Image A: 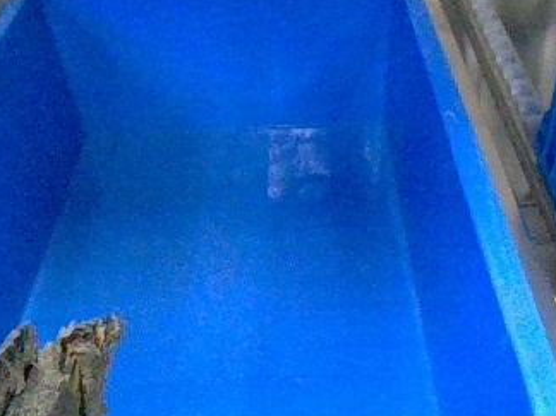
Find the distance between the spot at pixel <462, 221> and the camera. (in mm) 415 mm
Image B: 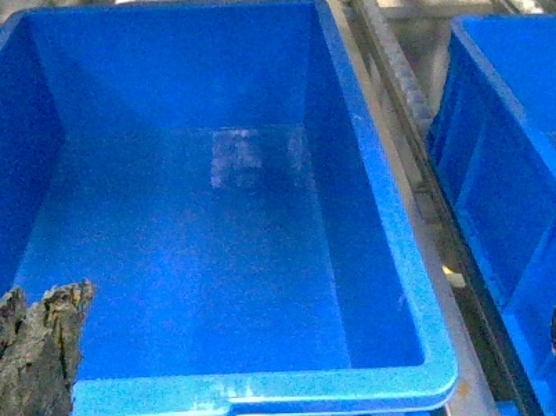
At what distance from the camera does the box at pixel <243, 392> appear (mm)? 270 mm
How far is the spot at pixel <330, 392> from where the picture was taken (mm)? 273 mm
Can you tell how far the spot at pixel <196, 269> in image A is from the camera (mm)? 596 mm
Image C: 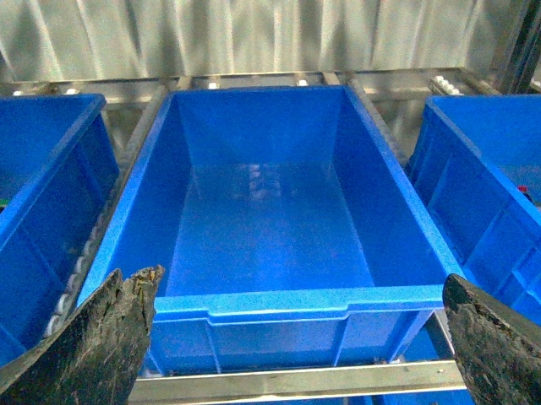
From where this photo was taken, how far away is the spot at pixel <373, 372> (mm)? 388 mm
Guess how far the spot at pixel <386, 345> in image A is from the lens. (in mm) 518 mm
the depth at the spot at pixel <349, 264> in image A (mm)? 588 mm
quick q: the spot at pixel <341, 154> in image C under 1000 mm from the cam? Yes
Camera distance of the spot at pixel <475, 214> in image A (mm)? 392 mm
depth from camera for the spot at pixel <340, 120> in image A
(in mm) 748 mm
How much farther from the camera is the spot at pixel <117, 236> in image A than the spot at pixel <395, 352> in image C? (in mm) 237 mm
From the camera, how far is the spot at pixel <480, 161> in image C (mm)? 455 mm
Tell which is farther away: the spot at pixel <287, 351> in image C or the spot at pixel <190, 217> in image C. The spot at pixel <190, 217> in image C
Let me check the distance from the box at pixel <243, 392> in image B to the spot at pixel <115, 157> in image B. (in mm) 498 mm
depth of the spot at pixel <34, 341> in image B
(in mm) 85 mm
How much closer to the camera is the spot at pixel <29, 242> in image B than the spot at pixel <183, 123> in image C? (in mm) 118 mm
